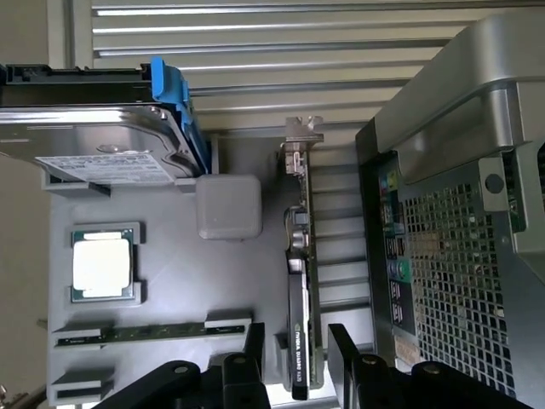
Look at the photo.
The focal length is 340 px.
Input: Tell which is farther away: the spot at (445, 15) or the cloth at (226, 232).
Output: Not in frame.
Input: I want to know how far the spot at (81, 85) is from the camera. Round it.
Output: 0.14m.
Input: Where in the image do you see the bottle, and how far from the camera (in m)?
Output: No bottle visible.
Input: Give the pixel coordinates of the gpu.
Output: (301, 255)
Input: Measure the straight-line distance from the spot at (186, 211) to the spot at (256, 56). Round it.
Output: 0.16m.
Input: Locate the perforated steel case and estimate the distance from the camera (m).
Output: (460, 255), 0.18m
